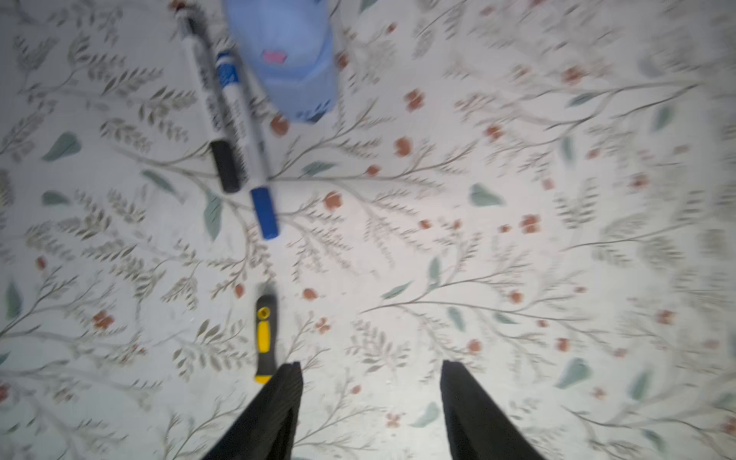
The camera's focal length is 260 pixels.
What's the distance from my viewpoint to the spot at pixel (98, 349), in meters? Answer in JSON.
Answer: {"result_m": 0.200}
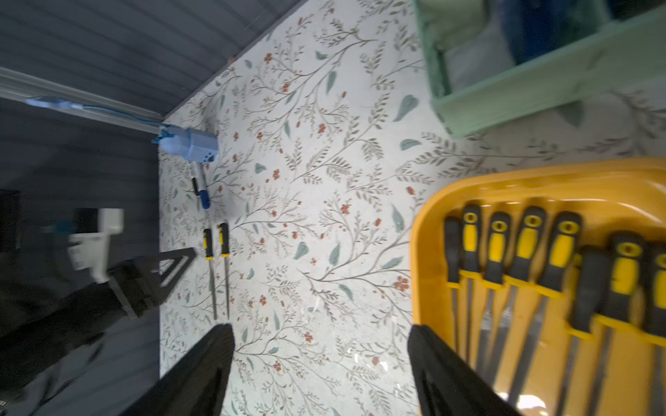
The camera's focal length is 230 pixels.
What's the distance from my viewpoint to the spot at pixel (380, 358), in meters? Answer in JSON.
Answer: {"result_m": 0.273}
